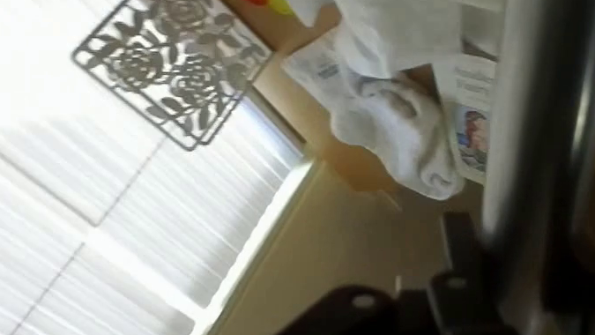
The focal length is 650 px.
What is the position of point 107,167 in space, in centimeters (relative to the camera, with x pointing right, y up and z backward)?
(-22.4, -0.1, -82.4)

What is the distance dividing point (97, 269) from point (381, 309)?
0.745m

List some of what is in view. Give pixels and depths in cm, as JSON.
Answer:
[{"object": "shiny handle", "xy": [576, 30], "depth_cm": 9.5}]

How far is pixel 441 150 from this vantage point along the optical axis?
2.350 feet

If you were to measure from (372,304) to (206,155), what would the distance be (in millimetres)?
804

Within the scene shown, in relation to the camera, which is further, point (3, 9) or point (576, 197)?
point (3, 9)

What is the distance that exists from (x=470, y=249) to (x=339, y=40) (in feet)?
1.857

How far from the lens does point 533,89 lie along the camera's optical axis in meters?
0.105

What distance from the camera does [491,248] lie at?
134 mm

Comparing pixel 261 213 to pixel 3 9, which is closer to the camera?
pixel 3 9

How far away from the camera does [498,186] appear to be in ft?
0.409

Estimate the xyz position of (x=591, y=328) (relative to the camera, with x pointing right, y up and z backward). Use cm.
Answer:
(6.1, -3.3, -12.6)

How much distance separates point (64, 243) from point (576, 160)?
75.3 centimetres

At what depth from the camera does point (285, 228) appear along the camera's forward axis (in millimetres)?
958

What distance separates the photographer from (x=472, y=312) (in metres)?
0.114

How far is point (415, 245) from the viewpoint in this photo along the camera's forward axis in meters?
1.025

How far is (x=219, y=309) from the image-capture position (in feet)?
2.938
